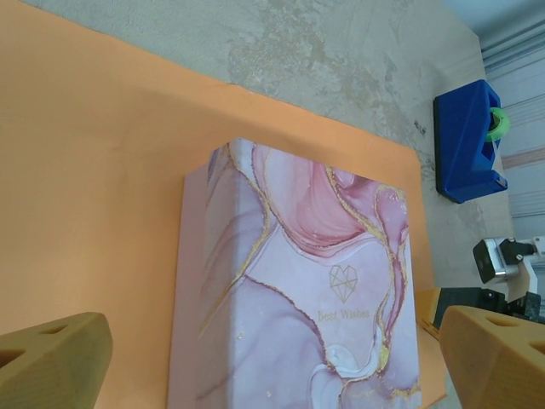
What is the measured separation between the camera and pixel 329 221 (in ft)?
0.637

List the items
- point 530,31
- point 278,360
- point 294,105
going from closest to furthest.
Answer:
point 278,360
point 294,105
point 530,31

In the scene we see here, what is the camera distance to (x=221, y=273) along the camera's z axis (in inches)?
6.31

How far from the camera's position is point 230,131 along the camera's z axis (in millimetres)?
246

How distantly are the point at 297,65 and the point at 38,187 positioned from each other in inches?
9.18

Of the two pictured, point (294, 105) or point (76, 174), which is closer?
point (76, 174)

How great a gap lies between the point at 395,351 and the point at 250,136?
0.590 feet

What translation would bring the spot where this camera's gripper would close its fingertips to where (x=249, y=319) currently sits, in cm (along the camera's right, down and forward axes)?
(-0.9, 1.9, 5.6)

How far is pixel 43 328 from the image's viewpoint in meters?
0.081

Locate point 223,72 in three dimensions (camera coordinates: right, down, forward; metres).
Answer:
(-0.035, -0.098, 0.251)

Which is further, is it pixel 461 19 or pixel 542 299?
pixel 461 19

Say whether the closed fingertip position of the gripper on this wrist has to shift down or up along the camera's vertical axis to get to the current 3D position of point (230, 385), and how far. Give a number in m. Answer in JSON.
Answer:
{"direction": "down", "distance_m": 0.043}

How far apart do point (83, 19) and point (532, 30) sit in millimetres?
853

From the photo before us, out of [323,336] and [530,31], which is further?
[530,31]

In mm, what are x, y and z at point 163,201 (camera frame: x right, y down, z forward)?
(-65, 0, 204)

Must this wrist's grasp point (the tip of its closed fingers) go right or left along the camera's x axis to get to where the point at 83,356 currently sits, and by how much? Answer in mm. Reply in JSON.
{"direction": "left", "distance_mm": 48}

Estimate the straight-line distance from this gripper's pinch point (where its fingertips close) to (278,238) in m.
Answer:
0.076

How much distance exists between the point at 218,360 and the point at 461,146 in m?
0.422

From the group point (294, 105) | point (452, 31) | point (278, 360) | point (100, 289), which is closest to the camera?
point (278, 360)

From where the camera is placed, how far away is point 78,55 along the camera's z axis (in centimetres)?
18.8

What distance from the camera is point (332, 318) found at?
0.181 meters

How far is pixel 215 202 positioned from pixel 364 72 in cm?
28.7

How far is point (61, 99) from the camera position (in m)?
0.178

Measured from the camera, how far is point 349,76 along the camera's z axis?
1.174 feet

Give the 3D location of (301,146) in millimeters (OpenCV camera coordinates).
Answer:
(28, -48, 291)

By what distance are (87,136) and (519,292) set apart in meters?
0.375

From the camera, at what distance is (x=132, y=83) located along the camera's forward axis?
8.05 inches
